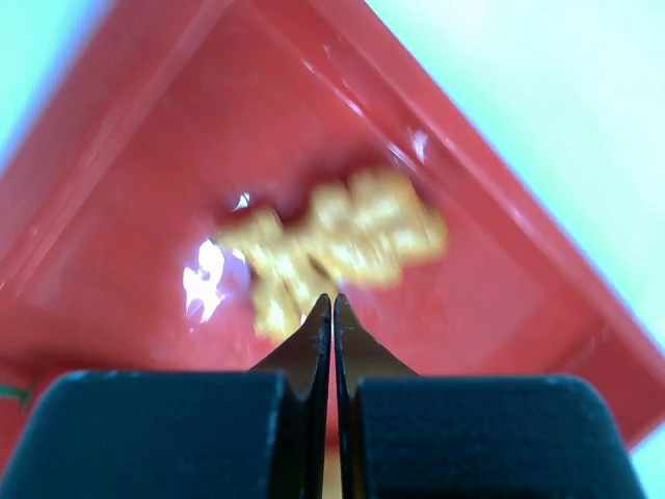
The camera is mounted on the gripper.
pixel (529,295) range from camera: 0.311m
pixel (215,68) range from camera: 0.192m
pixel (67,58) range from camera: 0.174m
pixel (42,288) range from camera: 0.216m
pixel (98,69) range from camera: 0.179m
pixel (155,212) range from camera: 0.214m
